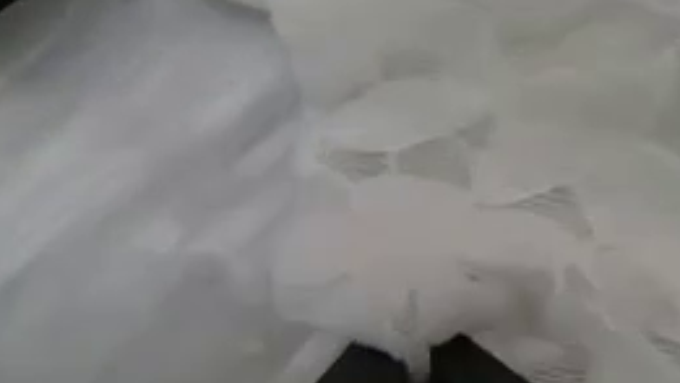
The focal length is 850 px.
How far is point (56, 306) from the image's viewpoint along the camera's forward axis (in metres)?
0.12

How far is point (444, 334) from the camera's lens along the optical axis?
0.331ft

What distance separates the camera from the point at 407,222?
4.20 inches

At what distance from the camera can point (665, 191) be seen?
0.11m

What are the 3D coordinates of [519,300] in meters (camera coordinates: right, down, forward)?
(0.022, 0.014, 0.104)

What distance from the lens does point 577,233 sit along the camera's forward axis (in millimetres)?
107

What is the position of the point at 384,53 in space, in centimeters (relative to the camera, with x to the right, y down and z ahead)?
(0.6, -1.7, 10.8)

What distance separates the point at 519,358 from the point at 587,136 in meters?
0.03

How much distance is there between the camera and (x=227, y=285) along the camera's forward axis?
0.382 ft

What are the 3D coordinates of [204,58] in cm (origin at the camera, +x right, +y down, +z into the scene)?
(-1.9, -1.8, 11.8)

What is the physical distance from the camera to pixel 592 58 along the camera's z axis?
4.14 inches

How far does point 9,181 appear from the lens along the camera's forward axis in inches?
4.70

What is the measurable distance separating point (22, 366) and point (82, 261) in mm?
17

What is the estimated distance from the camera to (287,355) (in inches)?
4.55

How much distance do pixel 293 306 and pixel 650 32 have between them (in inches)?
2.23

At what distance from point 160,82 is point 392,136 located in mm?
34

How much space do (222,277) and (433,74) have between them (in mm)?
40

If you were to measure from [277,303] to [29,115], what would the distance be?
0.145 ft
